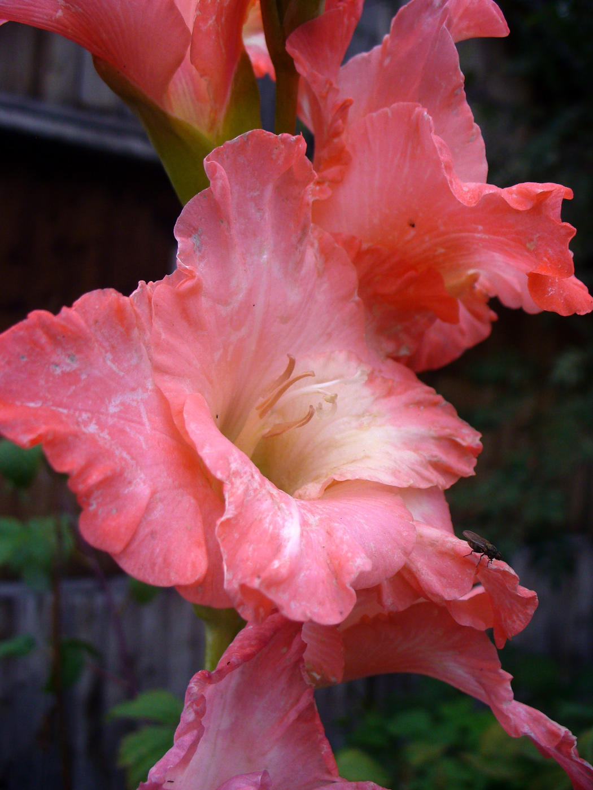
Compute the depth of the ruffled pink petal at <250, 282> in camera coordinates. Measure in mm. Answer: The camera is 215 mm from the ruffled pink petal at <250, 282>.
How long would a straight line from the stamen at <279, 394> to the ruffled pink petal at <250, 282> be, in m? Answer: 0.027 m
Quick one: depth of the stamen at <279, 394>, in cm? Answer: Maybe 22.5 cm.
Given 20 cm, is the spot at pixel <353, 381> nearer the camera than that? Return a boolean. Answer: false
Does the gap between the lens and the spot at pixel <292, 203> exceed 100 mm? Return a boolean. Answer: true
